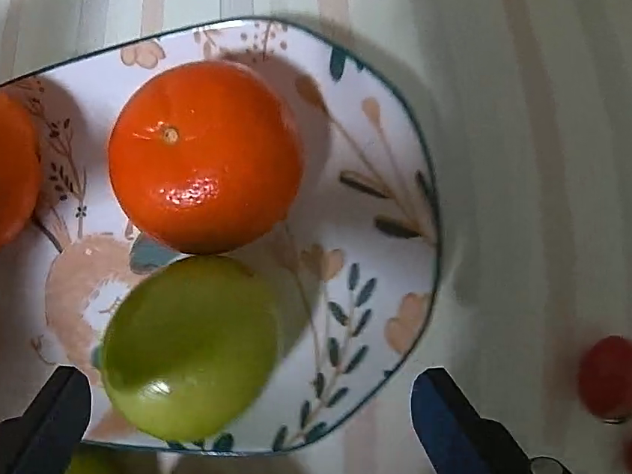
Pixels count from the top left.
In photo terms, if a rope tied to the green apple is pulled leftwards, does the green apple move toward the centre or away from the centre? Away from the centre.
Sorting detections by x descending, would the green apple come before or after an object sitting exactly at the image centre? After.
